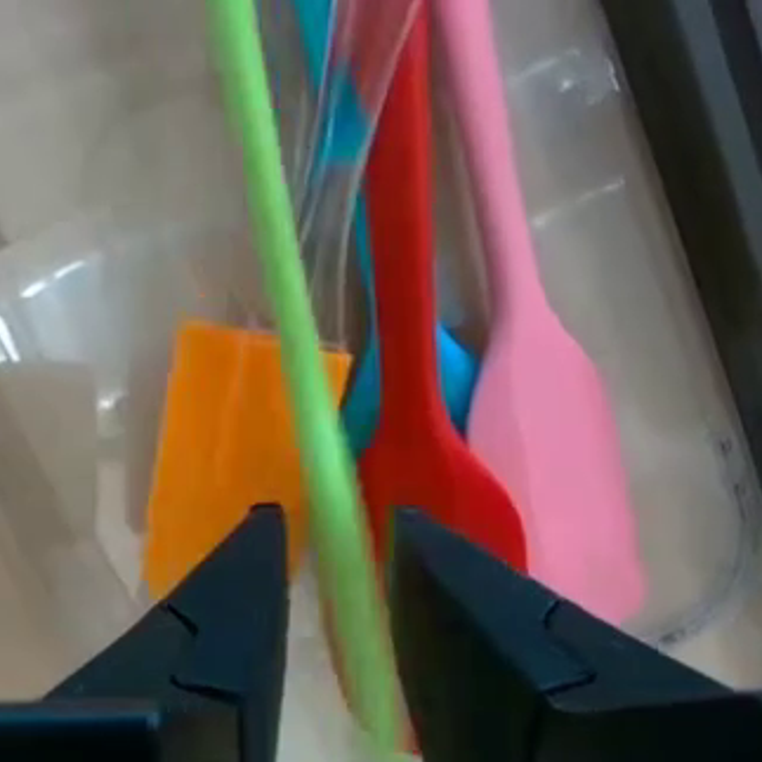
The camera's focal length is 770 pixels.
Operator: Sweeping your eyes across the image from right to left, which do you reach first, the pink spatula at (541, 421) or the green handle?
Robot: the pink spatula
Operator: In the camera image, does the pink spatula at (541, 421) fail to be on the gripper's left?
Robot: yes
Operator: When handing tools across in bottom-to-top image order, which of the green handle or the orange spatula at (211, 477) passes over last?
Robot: the green handle
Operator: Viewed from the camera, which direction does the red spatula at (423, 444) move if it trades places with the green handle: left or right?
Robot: left
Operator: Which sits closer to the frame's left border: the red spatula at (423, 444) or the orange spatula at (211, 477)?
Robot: the orange spatula
